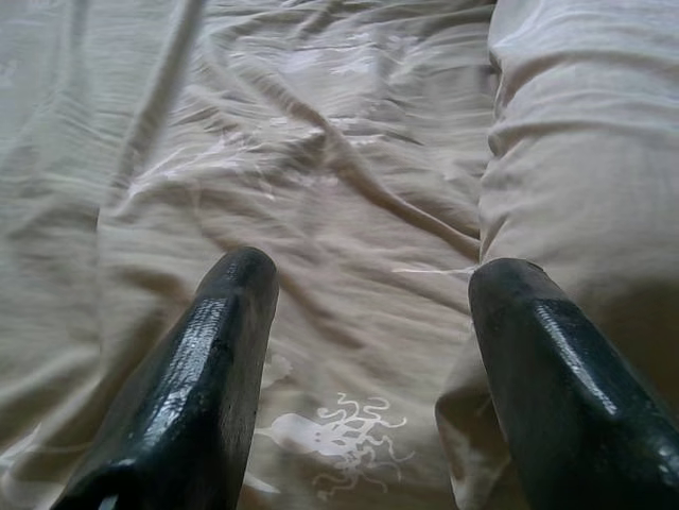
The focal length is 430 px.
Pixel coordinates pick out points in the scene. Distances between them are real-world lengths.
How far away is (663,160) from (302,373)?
0.749 ft

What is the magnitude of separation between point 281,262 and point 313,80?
254 millimetres

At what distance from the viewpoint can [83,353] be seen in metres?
0.261

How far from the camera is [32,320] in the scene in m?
0.274

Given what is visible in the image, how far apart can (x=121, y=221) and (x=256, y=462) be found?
0.205 metres

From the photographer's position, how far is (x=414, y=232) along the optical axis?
34.3 centimetres

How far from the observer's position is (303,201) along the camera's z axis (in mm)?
353

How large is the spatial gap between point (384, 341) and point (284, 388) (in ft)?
0.230

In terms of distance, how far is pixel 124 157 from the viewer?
0.374 meters

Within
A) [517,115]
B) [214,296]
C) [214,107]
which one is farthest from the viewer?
[214,107]

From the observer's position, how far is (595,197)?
21.4 cm

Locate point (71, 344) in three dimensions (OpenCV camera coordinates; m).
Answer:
(-0.169, 0.057, 0.264)

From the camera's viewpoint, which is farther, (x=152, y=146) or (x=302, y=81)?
(x=302, y=81)

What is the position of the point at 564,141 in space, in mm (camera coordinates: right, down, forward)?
(127, -64, 247)

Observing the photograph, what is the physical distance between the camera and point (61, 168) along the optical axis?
14.30 inches

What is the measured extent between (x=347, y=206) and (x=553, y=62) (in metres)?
0.187

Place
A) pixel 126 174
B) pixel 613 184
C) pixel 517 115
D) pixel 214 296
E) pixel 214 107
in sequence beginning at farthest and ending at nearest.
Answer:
pixel 214 107
pixel 126 174
pixel 517 115
pixel 613 184
pixel 214 296

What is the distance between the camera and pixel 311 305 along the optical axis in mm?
294

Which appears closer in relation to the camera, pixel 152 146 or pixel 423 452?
pixel 423 452

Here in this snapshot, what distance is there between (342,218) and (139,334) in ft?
0.554

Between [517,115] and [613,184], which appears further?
[517,115]

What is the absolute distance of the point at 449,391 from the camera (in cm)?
23.2

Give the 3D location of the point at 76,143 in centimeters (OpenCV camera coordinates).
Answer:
(-24.3, -9.8, 38.6)
